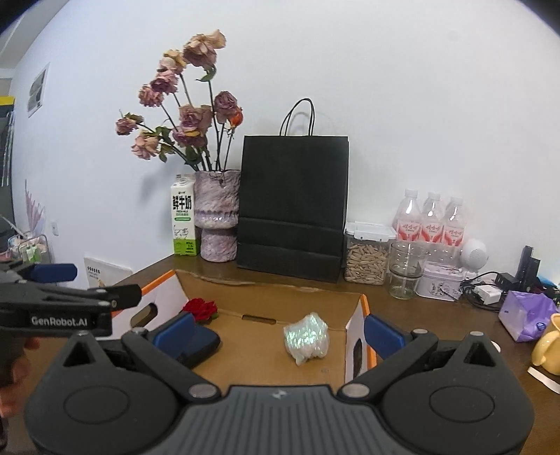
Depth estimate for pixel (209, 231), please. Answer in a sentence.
The distance between the lens and pixel (209, 231) is 0.671 m.
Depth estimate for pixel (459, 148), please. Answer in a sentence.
The distance between the lens and pixel (459, 148) is 0.513 m.
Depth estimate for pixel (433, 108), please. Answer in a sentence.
The distance between the lens and pixel (433, 108) is 0.503 m.
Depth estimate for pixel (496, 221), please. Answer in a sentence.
The distance between the lens and pixel (496, 221) is 0.525 m.
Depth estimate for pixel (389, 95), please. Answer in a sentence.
The distance between the lens and pixel (389, 95) is 0.531 m.
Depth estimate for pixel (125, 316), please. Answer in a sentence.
The distance between the lens and pixel (125, 316) is 0.313 m.
